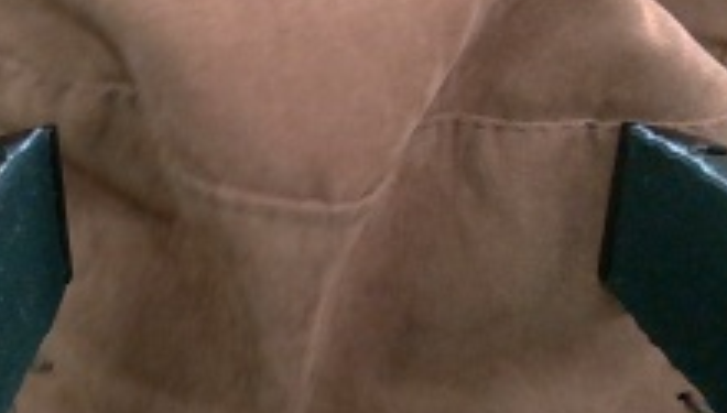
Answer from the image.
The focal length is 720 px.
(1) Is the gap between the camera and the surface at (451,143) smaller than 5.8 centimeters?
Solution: No
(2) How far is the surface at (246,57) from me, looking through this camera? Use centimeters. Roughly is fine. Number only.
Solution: 8
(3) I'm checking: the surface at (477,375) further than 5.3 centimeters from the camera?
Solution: Yes
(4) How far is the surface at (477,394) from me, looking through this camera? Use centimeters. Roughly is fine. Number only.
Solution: 12
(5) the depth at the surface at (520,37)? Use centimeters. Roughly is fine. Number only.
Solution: 9
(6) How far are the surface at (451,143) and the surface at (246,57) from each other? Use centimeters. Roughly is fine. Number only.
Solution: 3
